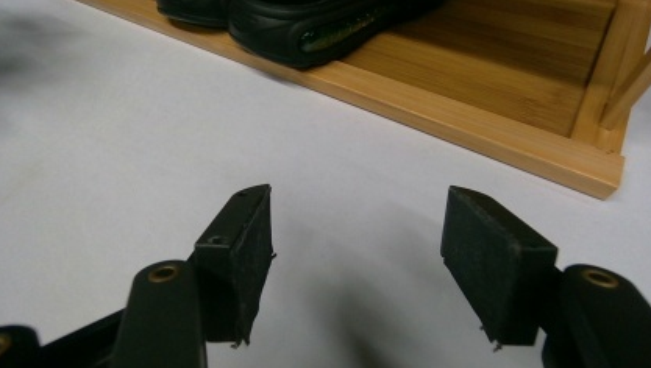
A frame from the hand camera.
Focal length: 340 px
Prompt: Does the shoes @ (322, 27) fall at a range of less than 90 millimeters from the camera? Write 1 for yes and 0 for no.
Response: 0

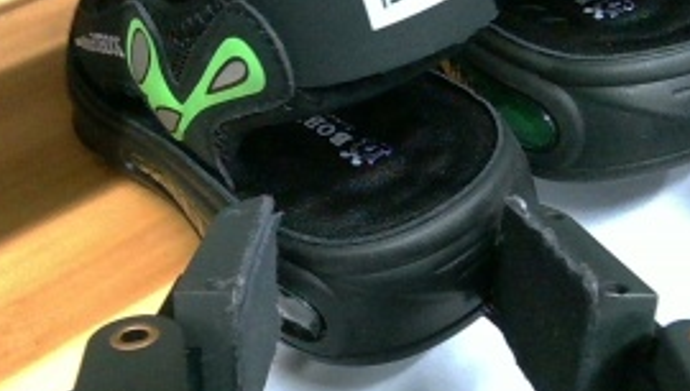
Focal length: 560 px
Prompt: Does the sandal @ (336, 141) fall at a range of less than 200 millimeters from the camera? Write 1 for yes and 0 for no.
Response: 1

